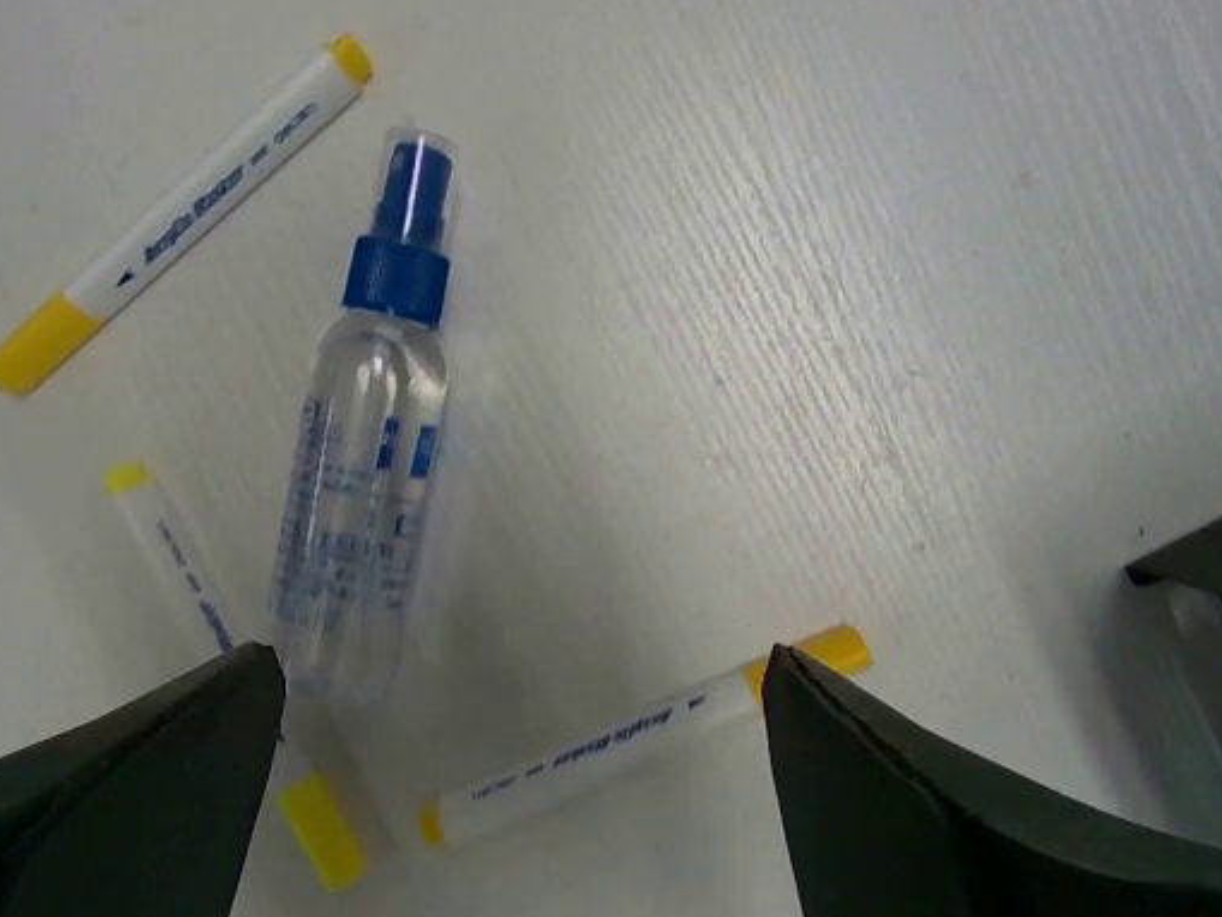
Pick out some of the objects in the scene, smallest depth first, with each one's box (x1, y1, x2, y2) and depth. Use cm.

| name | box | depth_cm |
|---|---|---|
| clear spray bottle | [269, 130, 454, 703] | 21.9 |
| yellow and white marker | [420, 624, 871, 847] | 24.7 |
| yellow and white marker | [108, 463, 365, 893] | 24.8 |

